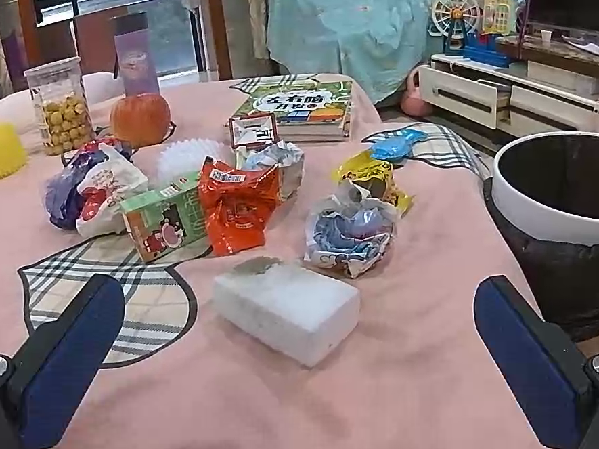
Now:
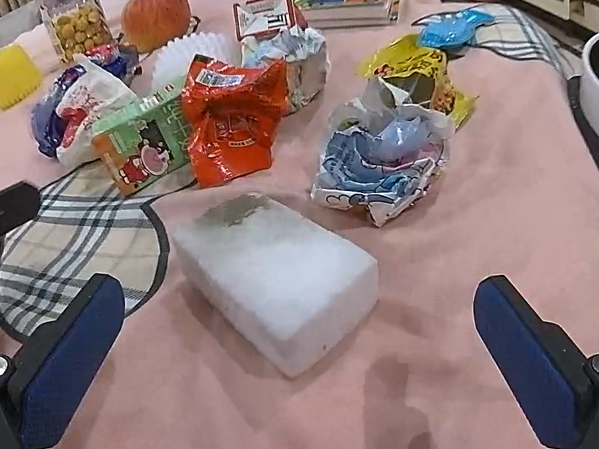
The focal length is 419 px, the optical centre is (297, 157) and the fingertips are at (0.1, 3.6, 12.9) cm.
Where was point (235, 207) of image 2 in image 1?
[257, 263]
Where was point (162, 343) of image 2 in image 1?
[204, 357]
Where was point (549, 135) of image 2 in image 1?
[467, 219]
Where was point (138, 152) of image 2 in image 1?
[159, 228]
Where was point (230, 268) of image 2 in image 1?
[264, 298]
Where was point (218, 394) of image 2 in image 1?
[255, 385]
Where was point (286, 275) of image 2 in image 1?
[299, 303]
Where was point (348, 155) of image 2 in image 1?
[330, 231]
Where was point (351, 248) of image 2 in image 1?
[342, 285]
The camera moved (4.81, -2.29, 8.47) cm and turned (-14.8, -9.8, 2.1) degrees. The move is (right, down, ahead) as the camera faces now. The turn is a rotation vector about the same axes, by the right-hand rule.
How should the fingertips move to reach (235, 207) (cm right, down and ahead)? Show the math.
In image 1: (257, 263)
Lens distortion: small
Without the rotation = (257, 263) rotated by (14.8, 9.8, -2.1) degrees = (331, 152)
Shift in x = 331 - 235 = 96 px
Pixels from centre = 331 - 297 = 34 px
Depth = (focal length * move right - pixels from centre * move ahead) / shift = (419 * 4.81 - 34 * 8.47) / 96 = (2015.39 - 287.98) / 96 = 1727.41 / 96 = 18.0 cm
Right of the camera = (x - centre x) * depth / focal length = (235 - 297) * 18.0 / 419 = -2.7 cm
Down from the camera = (y - centre y) * depth / focal length = (207 - 157) * 18.0 / 419 = 2.1 cm
From the fingertips = (right, down, depth) - fingertips = (-2.7, 2.1, 18.0) - (0.1, 3.6, 12.9) = (-2.8, -1.5, 5.1) cm
Between the fingers? no
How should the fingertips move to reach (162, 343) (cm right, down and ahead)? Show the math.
In image 1: (204, 357)
Lens distortion: significant, but it mostly cancels in the depth
Without the rotation = (204, 357) rotated by (14.8, 9.8, -2.1) degrees = (287, 235)
Shift in x = 287 - 162 = 125 px
Pixels from centre = 287 - 297 = -10 px
Depth = (focal length * move right - pixels from centre * move ahead) / shift = (419 * 4.81 - (-10) * 8.47) / 125 = (2015.39 - (-84.7)) / 125 = 2100.09 / 125 = 16.8 cm
Right of the camera ≈ -6.1 cm
Down from the camera ≈ 8.4 cm
From the fingertips = (right, down, depth) - fingertips = (-6.1, 8.4, 16.8) - (0.1, 3.6, 12.9) = (-6.2, 4.8, 3.9) cm
Between the fingers? no
